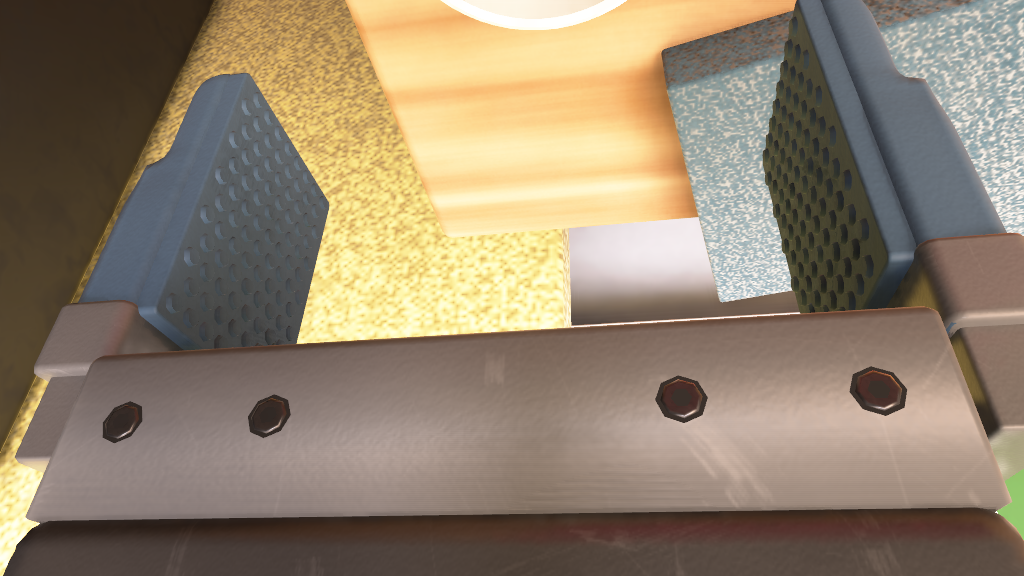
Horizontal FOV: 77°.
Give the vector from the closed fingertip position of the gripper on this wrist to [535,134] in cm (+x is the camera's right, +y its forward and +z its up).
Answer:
(1.2, 24.1, 5.4)

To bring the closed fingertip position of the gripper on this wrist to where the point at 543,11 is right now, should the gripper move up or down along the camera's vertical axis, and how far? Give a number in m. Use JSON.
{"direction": "up", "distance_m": 0.056}

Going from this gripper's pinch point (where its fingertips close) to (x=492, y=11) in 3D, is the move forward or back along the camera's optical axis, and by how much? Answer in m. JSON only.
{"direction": "forward", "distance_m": 0.078}

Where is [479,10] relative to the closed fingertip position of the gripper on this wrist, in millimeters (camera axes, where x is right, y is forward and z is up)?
(-12, 77, 54)

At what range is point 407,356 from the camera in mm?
71

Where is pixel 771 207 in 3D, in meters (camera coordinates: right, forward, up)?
(0.148, 0.369, 0.046)

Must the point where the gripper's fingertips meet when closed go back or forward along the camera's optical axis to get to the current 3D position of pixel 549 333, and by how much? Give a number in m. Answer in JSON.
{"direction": "back", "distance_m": 0.058}

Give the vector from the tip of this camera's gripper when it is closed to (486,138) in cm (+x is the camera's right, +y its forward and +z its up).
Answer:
(-1.6, 24.5, 5.3)

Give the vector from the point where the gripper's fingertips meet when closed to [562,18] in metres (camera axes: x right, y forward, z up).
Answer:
(0.014, 0.078, 0.052)

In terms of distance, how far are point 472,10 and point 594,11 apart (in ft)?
0.125

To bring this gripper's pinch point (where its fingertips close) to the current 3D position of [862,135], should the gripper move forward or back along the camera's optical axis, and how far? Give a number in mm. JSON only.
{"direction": "back", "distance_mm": 41}

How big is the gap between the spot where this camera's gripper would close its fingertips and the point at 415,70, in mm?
227

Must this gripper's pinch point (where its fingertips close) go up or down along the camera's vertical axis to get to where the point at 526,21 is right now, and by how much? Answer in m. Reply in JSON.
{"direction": "up", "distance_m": 0.052}

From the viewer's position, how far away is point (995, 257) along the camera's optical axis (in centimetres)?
7.1

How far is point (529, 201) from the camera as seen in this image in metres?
0.416

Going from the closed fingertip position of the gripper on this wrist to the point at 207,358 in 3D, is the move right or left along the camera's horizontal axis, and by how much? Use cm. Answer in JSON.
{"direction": "left", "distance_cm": 3.7}

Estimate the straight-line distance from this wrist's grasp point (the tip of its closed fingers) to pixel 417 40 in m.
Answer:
0.217

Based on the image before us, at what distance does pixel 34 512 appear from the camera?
68mm
